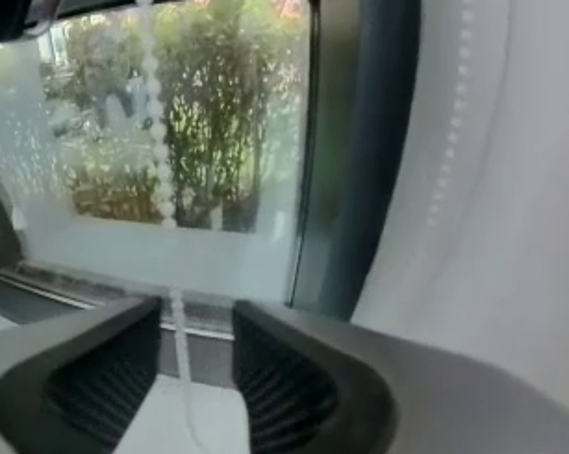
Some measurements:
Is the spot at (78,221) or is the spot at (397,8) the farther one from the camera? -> The spot at (78,221).
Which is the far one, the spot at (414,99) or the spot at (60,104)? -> The spot at (60,104).
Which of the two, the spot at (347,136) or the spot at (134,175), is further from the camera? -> The spot at (134,175).
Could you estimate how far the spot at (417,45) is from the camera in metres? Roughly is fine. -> 0.13 m.
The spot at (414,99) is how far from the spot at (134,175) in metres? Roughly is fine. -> 0.36 m.
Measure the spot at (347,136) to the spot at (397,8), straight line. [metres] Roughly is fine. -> 0.08 m.
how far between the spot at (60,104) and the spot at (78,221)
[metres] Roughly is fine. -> 0.22 m.
